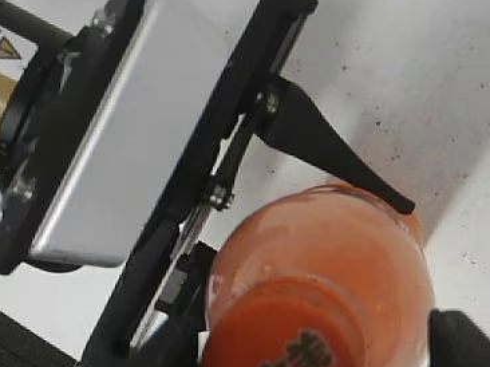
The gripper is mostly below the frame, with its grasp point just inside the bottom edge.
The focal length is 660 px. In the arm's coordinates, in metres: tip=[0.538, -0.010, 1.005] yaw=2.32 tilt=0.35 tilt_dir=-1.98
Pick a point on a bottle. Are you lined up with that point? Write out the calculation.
Bottle: pixel (320, 299)
Spot straight below the gripper: (315, 364)
Gap right in the image ≈ 0.002 m
Gap up in the image ≈ 0.012 m
Image right, in the arm's axes = (cos(yaw), sin(yaw)) = (cos(2.32), sin(2.32)) = (-0.681, 0.732)
Image up, in the arm's axes = (-sin(yaw), cos(yaw)) = (-0.732, -0.681)
Move = gap right × image right + gap up × image up = 0.002 × (-0.681, 0.732) + 0.012 × (-0.732, -0.681) = (-0.010, -0.007) m
Goal = tip + move = (0.538, -0.010) + (-0.010, -0.007) = (0.528, -0.017) m
Distance to move = √((-0.010)² + (-0.007)²) = 0.012 m
Lined up (within 0.02 m)? 0.012 < 0.02, so yes
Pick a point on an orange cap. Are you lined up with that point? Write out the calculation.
Orange cap: pixel (284, 351)
Spot straight below the gripper: (315, 364)
Gap right in the image ≈ -0.004 m
Gap up in the image ≈ 0.004 m
Image right, in the arm's axes = (cos(yaw), sin(yaw)) = (cos(2.32), sin(2.32)) = (-0.681, 0.732)
Image up, in the arm's axes = (-sin(yaw), cos(yaw)) = (-0.732, -0.681)
Move = gap right × image right + gap up × image up = -0.004 × (-0.681, 0.732) + 0.004 × (-0.732, -0.681) = (0.000, -0.006) m
Goal = tip + move = (0.538, -0.010) + (0.000, -0.006) = (0.538, -0.016) m
Distance to move = √(0.000² + (-0.006)²) = 0.006 m
Lined up (within 0.02 m)? 0.006 < 0.02, so yes
